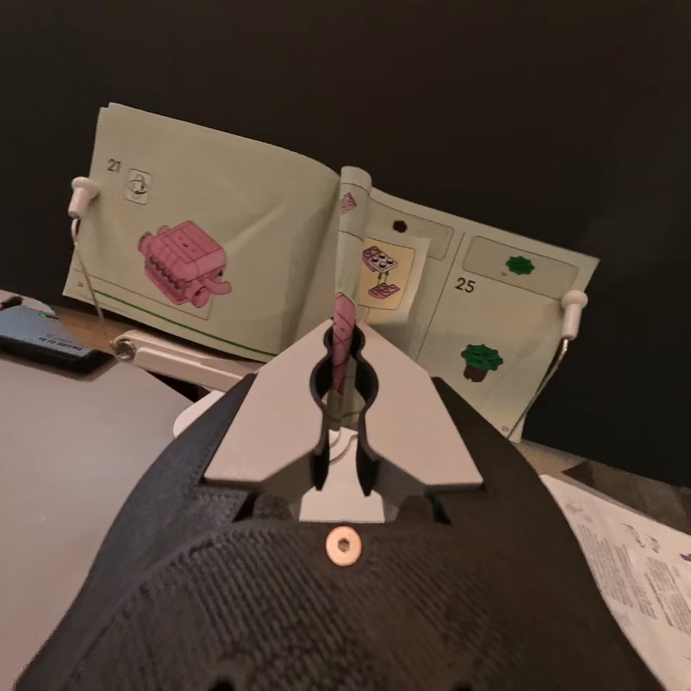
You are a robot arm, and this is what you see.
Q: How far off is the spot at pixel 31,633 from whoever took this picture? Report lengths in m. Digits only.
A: 0.157
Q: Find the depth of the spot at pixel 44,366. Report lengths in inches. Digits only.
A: 11.8
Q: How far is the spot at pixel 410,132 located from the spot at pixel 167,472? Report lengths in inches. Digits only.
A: 6.5
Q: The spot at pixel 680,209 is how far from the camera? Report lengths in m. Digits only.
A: 0.139
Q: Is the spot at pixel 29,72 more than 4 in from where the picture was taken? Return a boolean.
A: True
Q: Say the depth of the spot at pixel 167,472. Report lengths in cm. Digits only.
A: 6.5
